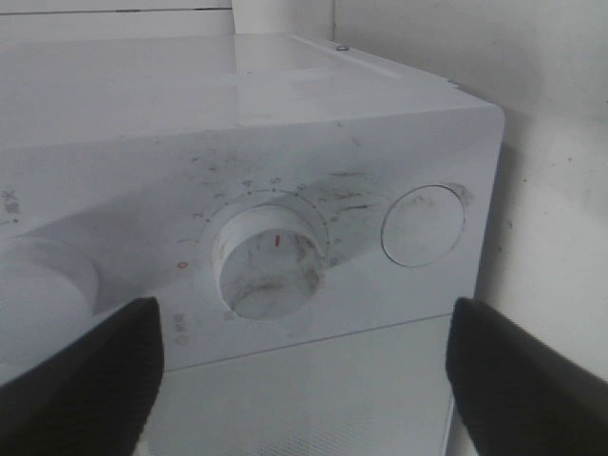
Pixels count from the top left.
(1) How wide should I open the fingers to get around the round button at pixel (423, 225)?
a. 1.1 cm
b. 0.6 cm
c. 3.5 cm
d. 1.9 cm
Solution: c
